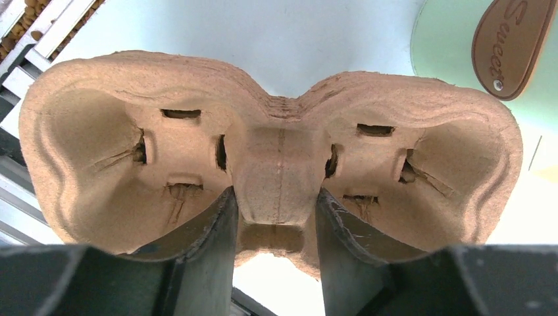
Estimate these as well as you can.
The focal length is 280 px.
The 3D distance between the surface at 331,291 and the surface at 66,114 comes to 12 centimeters.
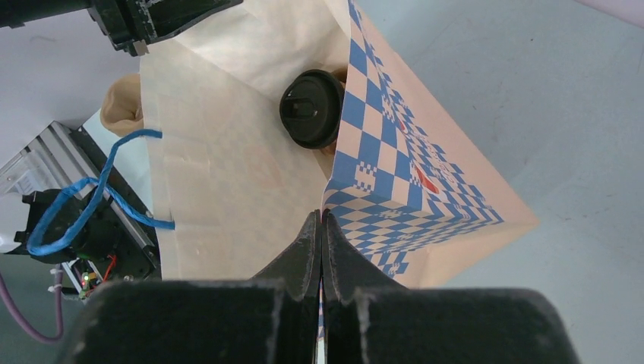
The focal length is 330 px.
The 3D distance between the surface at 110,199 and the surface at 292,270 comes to 58 centimeters.
